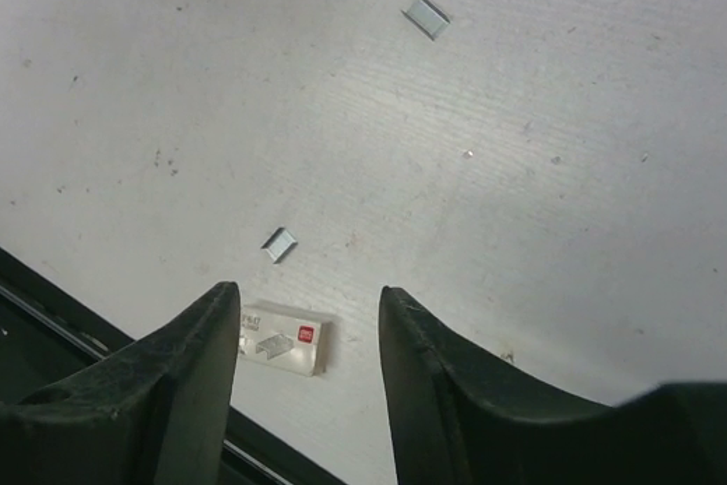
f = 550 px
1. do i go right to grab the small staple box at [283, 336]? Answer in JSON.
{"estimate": false}
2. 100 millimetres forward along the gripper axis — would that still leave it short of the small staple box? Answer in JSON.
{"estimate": false}
